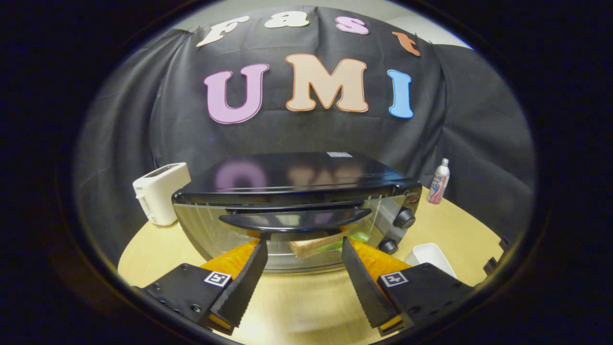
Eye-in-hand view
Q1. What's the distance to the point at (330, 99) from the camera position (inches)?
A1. 21.1

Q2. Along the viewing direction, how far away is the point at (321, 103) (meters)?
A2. 0.536

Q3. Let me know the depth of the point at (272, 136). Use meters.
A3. 0.565

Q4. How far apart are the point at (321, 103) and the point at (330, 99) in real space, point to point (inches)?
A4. 1.7

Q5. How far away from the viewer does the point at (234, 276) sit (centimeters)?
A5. 7.0

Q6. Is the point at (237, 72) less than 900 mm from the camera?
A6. Yes.

